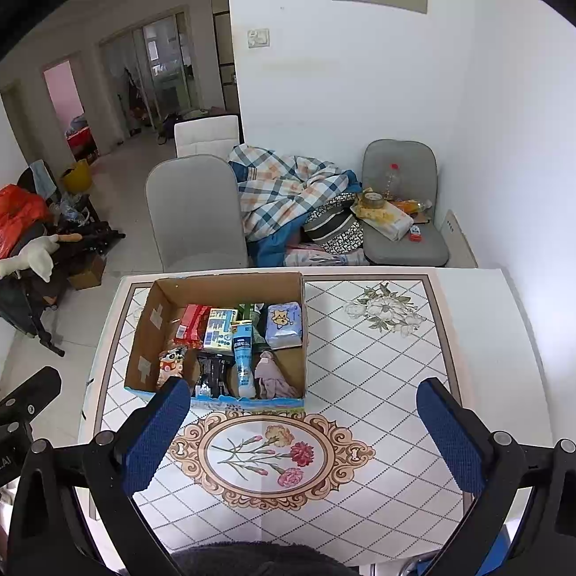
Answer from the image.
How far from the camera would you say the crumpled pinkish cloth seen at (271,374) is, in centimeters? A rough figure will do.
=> 49cm
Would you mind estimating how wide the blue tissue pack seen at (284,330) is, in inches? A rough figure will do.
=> 3in
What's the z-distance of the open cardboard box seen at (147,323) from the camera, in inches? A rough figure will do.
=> 20in
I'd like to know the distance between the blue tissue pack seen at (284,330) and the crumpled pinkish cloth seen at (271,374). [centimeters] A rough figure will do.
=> 9cm
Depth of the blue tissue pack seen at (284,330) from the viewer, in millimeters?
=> 539mm
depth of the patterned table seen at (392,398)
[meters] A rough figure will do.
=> 0.50m
